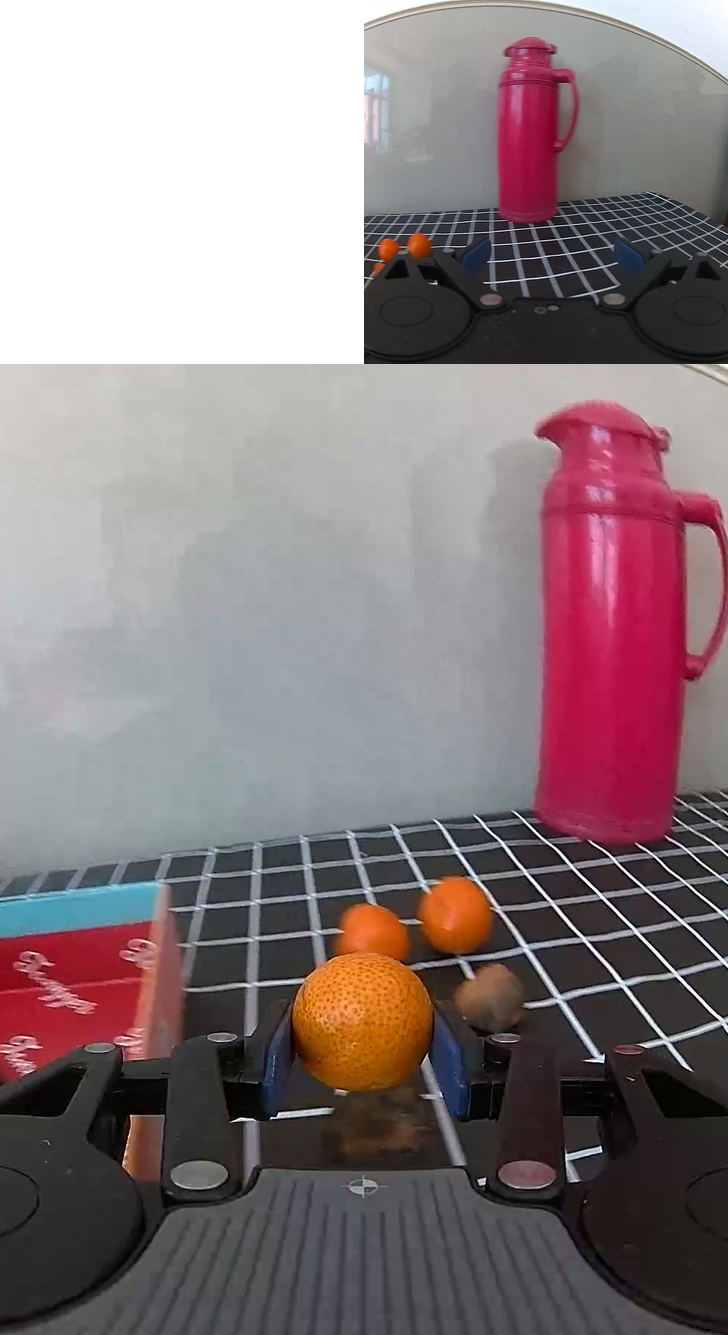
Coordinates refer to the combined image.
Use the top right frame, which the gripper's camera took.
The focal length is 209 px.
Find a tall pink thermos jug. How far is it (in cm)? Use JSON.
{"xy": [532, 134], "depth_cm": 38.2}
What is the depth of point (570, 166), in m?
0.547
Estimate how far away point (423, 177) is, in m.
0.440
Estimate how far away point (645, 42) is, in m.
0.508
